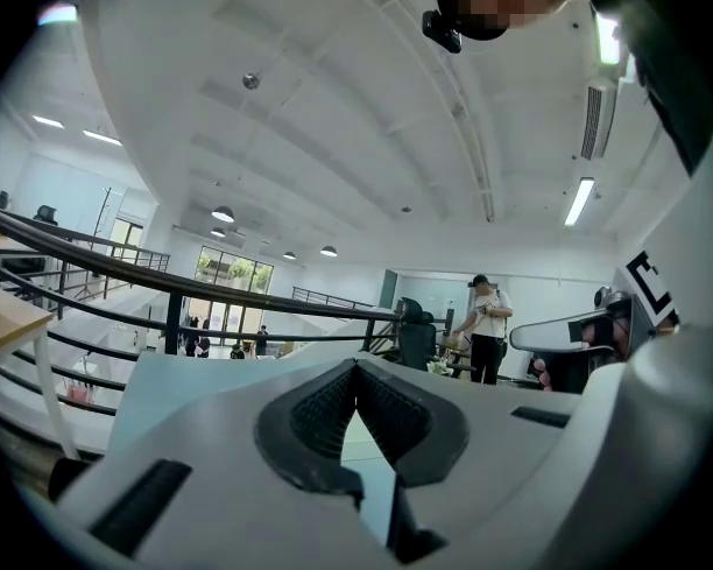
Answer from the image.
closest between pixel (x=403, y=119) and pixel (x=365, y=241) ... Pixel (x=403, y=119).
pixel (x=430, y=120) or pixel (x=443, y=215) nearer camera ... Pixel (x=430, y=120).
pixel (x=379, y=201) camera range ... 4.4 m.
